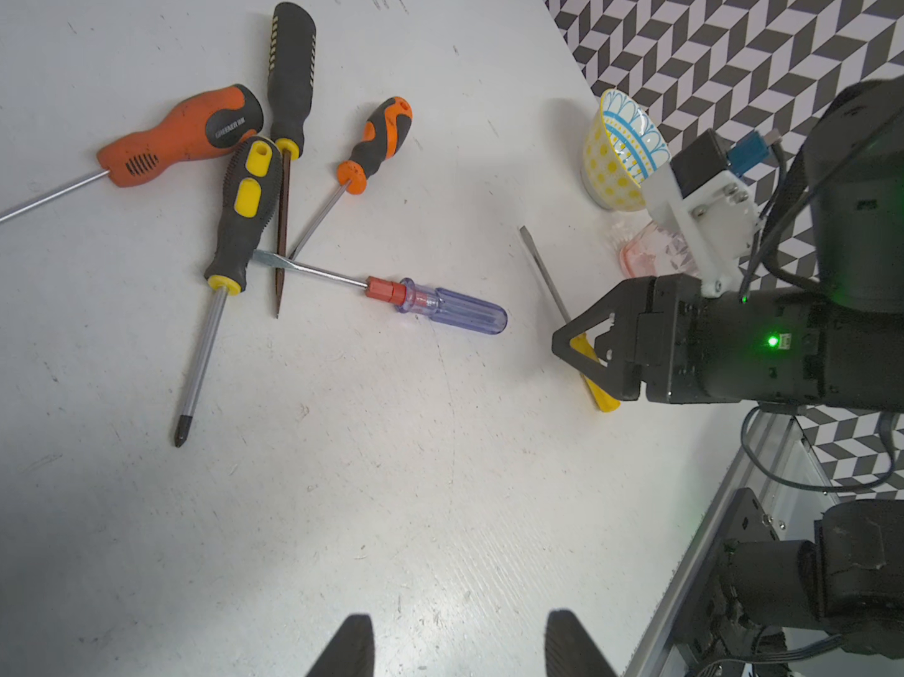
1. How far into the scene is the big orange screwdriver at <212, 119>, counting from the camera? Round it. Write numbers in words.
twenty-one centimetres
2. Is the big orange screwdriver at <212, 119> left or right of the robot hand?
left
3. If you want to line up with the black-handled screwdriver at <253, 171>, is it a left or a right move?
left
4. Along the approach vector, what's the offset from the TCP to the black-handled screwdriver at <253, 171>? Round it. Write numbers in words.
eighteen centimetres
